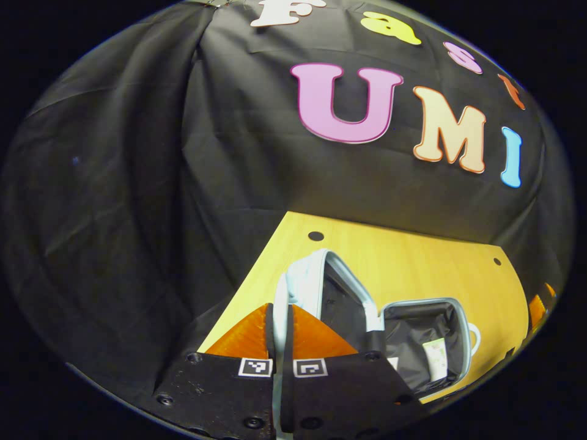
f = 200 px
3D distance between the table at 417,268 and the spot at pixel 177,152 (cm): 89.0
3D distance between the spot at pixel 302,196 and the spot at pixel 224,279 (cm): 60.8
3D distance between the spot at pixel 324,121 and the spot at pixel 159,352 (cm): 105.4
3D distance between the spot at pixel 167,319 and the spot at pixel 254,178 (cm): 69.7
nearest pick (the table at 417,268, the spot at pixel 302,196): table at 417,268
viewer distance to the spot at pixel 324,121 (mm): 509
